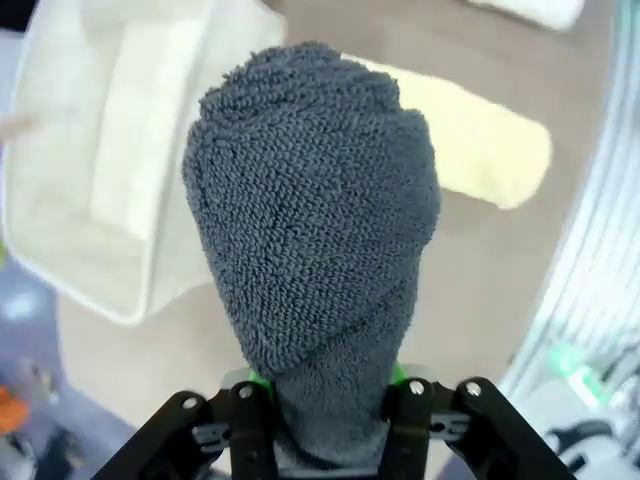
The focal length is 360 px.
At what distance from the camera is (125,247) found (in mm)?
372

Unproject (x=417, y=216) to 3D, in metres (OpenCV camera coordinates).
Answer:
(0.026, -0.008, 0.093)

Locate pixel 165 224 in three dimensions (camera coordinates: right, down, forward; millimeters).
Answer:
(-111, -15, 244)

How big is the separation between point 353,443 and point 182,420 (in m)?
0.058

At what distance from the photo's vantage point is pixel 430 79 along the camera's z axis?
24.5cm

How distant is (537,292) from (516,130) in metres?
0.172

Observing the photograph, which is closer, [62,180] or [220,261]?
[220,261]

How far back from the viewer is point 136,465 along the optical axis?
0.242 ft

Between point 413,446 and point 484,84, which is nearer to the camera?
point 413,446

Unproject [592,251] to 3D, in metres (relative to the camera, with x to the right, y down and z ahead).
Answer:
(0.392, 0.008, 0.419)

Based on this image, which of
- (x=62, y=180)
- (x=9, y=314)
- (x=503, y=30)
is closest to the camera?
(x=503, y=30)

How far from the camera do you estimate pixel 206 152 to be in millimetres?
84

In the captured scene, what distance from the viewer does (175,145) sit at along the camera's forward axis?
0.222 m

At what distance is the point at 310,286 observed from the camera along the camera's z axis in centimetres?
9.0

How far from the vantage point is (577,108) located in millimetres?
274

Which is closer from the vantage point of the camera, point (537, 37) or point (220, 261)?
point (220, 261)

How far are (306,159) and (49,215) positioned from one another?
39.8cm

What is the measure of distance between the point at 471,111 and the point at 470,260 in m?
0.147

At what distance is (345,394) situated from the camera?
0.105 m

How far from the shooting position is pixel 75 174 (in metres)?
0.361

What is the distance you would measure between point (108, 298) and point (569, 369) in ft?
2.005

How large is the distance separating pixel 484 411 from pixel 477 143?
0.665 ft

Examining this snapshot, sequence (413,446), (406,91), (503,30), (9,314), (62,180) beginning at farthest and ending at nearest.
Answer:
1. (9,314)
2. (62,180)
3. (503,30)
4. (406,91)
5. (413,446)
